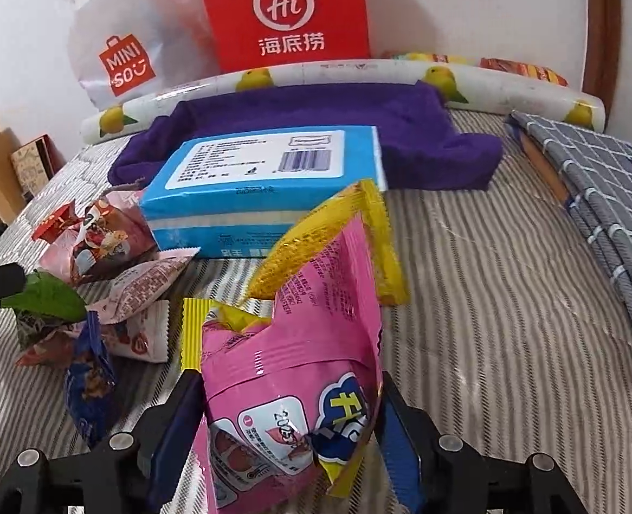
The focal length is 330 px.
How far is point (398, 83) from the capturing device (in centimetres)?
38.9

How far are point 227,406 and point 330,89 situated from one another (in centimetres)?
41.1

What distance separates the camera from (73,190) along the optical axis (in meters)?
0.36

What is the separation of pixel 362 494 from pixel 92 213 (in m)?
0.25

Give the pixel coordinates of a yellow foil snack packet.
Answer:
[311, 234]

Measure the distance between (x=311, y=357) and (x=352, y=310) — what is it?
22 millimetres

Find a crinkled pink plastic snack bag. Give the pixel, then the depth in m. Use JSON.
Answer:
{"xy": [291, 389], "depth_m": 0.085}

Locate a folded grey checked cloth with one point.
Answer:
[627, 221]

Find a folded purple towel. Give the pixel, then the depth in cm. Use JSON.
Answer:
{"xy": [334, 118], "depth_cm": 38.4}

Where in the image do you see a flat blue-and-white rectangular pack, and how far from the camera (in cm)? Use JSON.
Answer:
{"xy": [264, 178], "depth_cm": 19.0}

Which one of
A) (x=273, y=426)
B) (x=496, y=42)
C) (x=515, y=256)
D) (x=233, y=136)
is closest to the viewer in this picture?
(x=273, y=426)

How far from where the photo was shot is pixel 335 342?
9.5cm

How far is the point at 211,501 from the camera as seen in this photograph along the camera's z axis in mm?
93

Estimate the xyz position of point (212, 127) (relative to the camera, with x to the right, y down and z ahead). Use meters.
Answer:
(-0.134, -0.176, 0.409)

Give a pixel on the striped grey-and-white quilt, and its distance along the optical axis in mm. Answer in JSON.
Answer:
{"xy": [497, 302], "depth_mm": 182}

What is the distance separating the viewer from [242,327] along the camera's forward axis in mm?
117

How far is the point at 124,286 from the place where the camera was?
178mm

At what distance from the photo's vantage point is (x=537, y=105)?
0.37m

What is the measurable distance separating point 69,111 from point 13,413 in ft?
2.45

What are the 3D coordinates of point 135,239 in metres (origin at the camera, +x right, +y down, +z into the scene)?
(-0.131, -0.015, 0.218)

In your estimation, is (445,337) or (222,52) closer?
(445,337)

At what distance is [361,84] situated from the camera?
0.39 metres

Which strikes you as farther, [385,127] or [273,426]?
[385,127]
